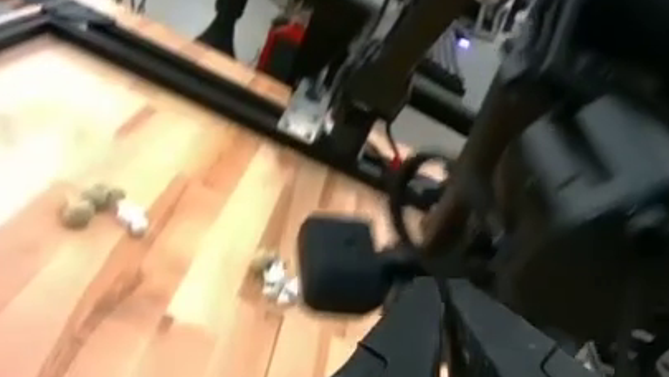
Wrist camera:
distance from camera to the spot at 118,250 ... 0.439 m.
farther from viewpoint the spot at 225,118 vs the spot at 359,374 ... The spot at 225,118.
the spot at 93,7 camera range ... 0.721 m.
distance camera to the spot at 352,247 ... 0.288 m.
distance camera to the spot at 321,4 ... 0.946 m.
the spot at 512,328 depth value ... 0.078 m.
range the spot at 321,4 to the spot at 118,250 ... 0.643 m.
